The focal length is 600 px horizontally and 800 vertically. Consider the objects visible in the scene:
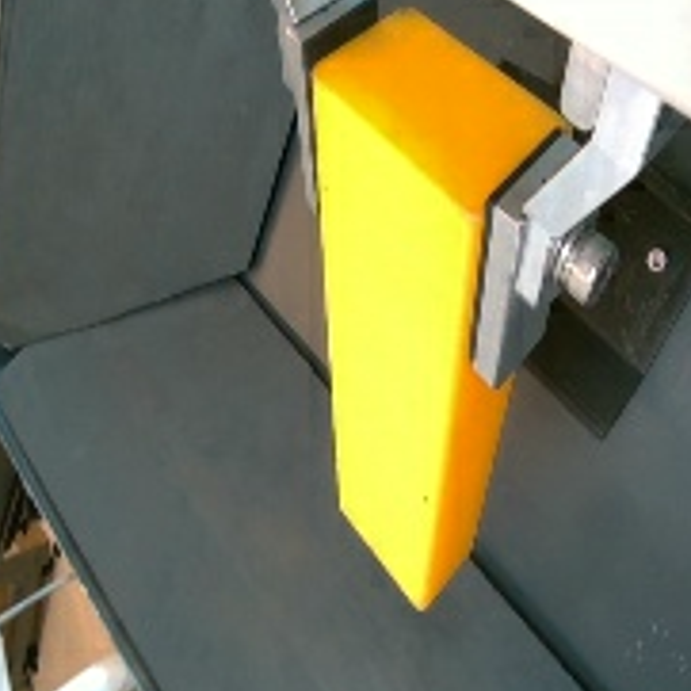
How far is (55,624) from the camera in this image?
262.9 centimetres

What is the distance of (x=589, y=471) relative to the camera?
0.363m

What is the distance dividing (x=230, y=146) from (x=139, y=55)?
79 mm

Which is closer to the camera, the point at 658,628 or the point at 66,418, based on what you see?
the point at 658,628

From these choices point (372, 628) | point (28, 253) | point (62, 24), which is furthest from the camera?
point (28, 253)

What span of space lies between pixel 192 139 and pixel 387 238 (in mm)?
375

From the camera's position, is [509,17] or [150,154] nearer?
[509,17]

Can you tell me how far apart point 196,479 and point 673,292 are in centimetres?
34.8

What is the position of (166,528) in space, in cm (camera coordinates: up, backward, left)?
(-10.4, -45.7, 13.5)

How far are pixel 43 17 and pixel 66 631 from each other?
2.570m

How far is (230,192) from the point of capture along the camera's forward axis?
1.613ft

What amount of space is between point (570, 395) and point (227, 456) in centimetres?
26.5

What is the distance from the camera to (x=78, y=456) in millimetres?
493

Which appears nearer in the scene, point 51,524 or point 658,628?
point 658,628

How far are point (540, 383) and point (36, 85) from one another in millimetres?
398

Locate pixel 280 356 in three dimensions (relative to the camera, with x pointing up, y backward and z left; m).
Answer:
(-0.007, -0.496, 0.053)

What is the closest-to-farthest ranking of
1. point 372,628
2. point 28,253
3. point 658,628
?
point 658,628
point 372,628
point 28,253

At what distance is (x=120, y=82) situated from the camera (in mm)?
459

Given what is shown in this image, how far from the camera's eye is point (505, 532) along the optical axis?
40.3cm

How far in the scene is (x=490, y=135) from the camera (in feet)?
0.396

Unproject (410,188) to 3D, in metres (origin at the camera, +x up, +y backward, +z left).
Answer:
(0.024, -0.121, -0.013)

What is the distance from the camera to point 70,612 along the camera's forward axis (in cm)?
252.4

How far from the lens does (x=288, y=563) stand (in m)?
0.432
